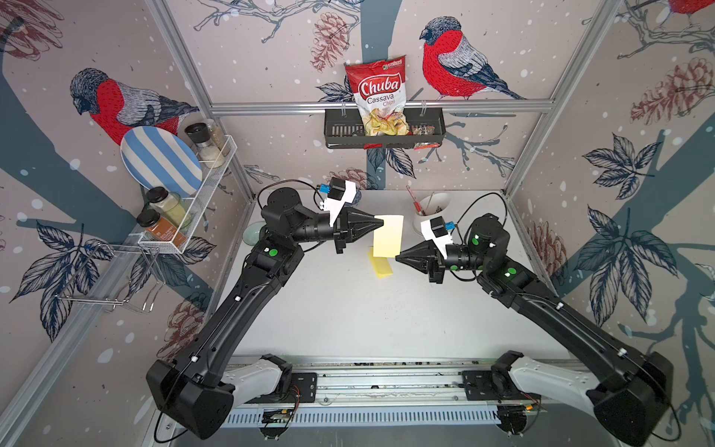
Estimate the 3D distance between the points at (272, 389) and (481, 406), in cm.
54.5
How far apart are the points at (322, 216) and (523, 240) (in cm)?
92.1
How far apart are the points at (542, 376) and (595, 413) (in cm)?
12.1
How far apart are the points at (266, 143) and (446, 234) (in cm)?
85.7
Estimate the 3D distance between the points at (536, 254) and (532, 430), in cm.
61.0
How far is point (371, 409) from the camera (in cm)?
72.4
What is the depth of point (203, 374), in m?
0.39
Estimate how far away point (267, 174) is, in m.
1.21
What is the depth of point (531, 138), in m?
1.06
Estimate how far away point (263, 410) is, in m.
0.72
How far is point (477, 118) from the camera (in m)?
1.03
